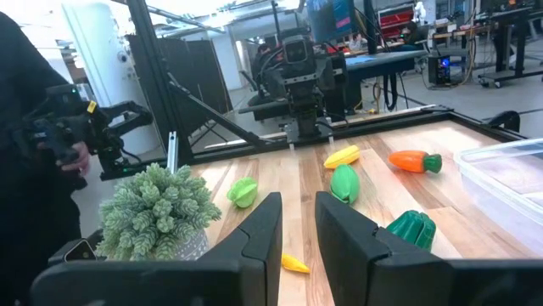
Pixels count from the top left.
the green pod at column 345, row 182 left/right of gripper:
right
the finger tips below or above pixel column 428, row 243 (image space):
above
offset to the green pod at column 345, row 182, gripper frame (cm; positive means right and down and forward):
(+10.6, +14.2, +30.6)
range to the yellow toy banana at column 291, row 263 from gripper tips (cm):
25.4
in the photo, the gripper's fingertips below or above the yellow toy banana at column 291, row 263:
above
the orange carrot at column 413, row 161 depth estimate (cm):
48.3
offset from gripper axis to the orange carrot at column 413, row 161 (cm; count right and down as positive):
(+23.6, +12.4)
